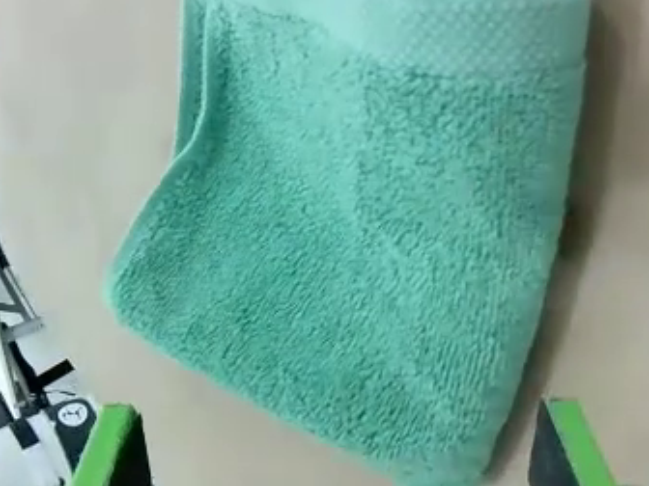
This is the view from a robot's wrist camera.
Q: Please tell me the depth of the spot at 132,348 as seen from the camera. Use millimetres. A rough figure will do.
A: Approx. 493 mm
Q: Compared with the spot at 6,251, is the spot at 520,247 closer to the camera? (Y/N)
A: Y
Q: Which is at a greater distance from the camera, the spot at 427,149 or the spot at 483,2?
A: The spot at 427,149
Q: Checking: how far is the spot at 277,72 from my camera right now, in millimetres? A rough figure will do.
A: Approx. 224 mm
Q: What's the depth to the spot at 306,315, in millimetres? A rough figure will do.
A: Approx. 236 mm
Q: Calculate the distance from the spot at 483,2 to the spot at 132,348. Use millimetres. A rough figure will do.
A: Approx. 412 mm
Q: What is the true 3D distance from the spot at 520,247 to the spot at 277,72, in millimetres? A rough figure will do.
A: Approx. 101 mm
